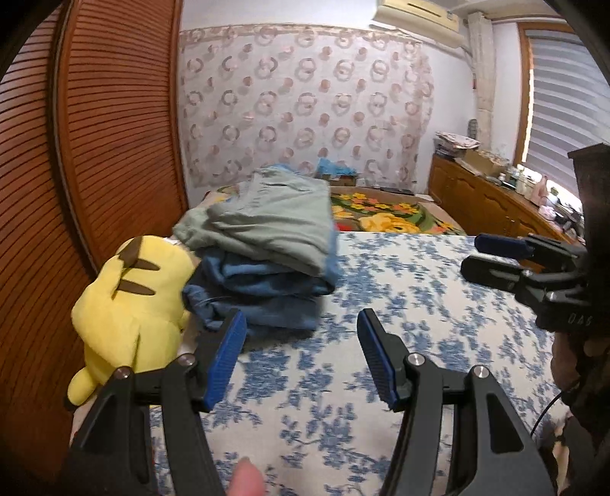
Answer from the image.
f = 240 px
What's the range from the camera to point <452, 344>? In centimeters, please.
roughly 24.3 centimeters

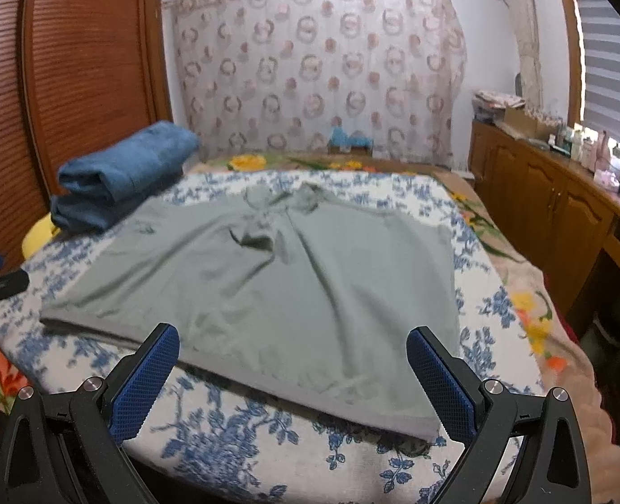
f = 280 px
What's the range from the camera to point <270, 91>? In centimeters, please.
roughly 185.3 centimeters

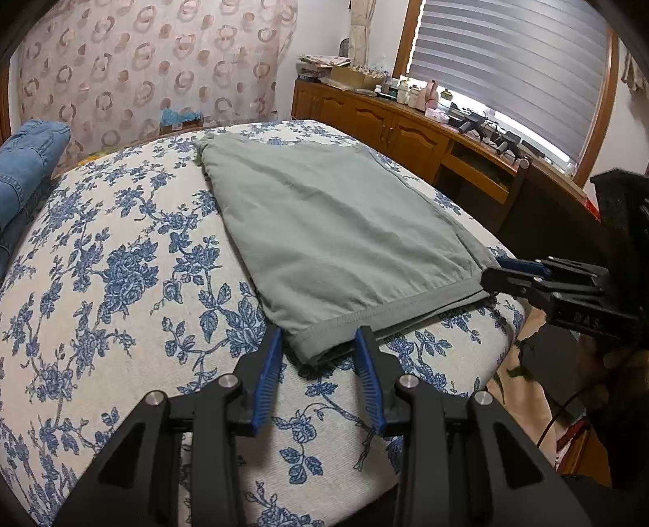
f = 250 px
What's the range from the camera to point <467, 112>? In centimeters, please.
roughly 117.9 centimeters

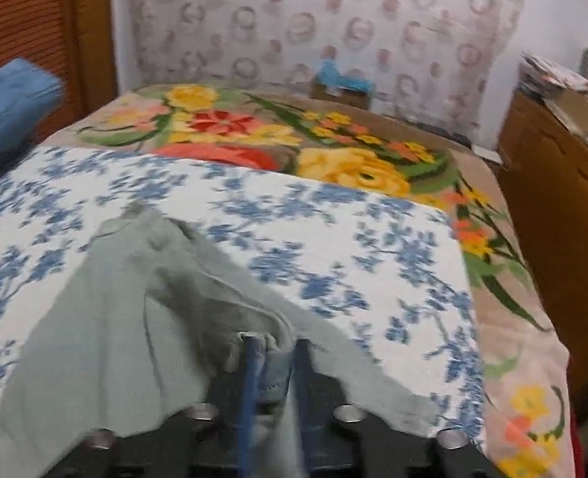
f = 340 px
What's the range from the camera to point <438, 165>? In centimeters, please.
roughly 100.2 centimeters

